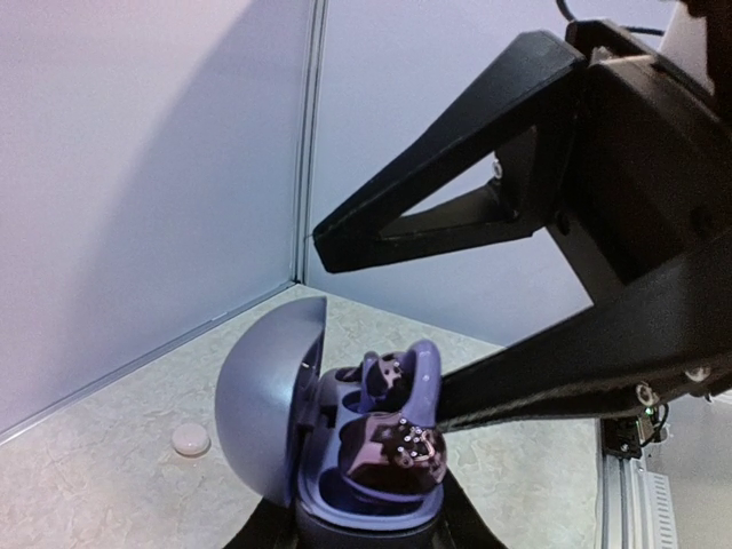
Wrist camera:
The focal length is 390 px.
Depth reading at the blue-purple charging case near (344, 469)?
0.059 m.
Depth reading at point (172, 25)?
0.484 m.
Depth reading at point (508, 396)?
0.060 m.
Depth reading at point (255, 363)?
0.067 m.
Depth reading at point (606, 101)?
0.074 m.
